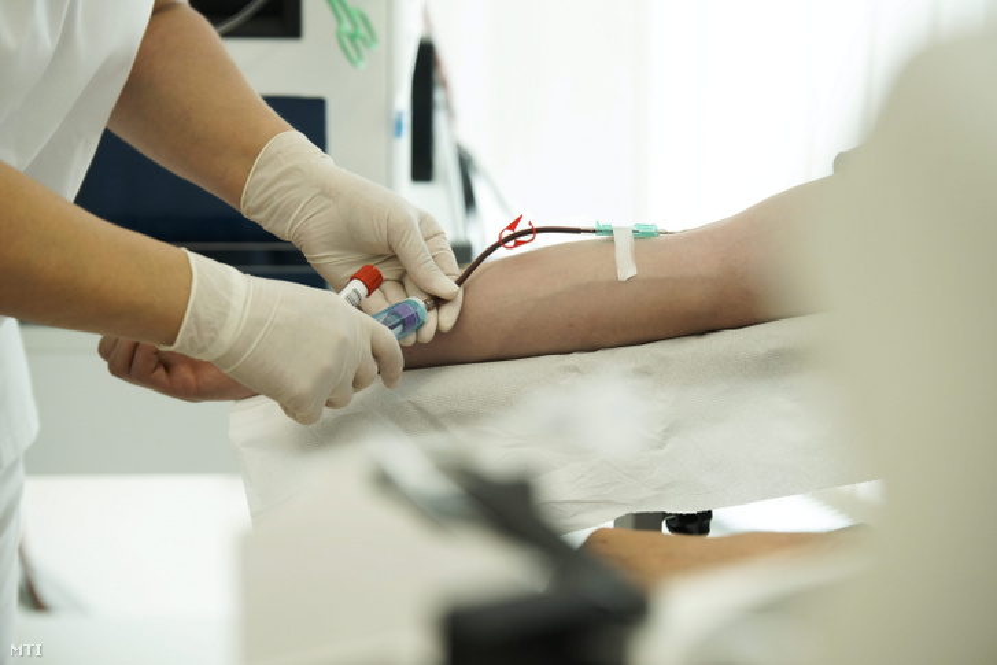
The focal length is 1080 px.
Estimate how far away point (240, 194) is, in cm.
83.7
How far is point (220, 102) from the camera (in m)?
0.812
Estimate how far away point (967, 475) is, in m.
0.376
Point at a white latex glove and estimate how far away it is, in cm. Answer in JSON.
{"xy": [284, 340], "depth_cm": 67.0}
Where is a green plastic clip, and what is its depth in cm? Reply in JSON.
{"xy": [635, 229], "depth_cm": 77.7}
